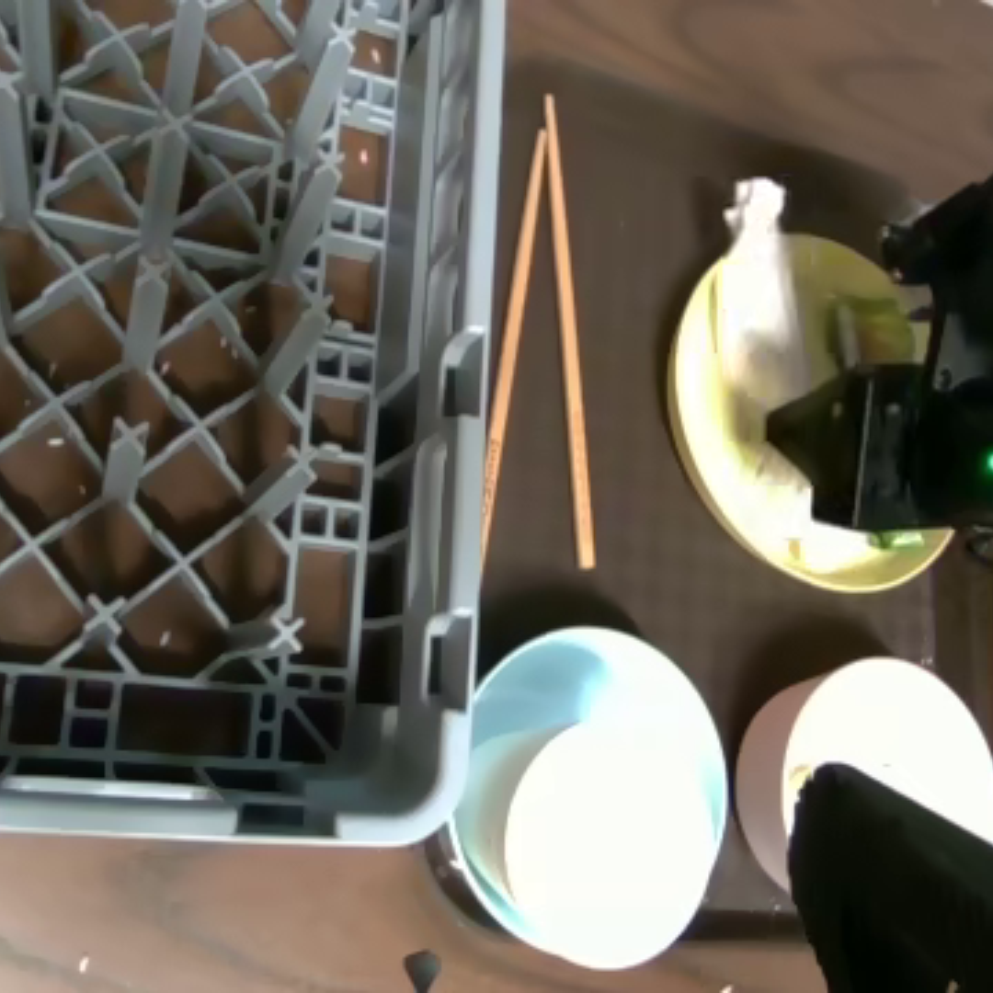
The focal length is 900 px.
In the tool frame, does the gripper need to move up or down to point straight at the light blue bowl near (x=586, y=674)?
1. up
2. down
2

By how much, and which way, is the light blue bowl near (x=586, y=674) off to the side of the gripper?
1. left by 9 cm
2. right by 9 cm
2

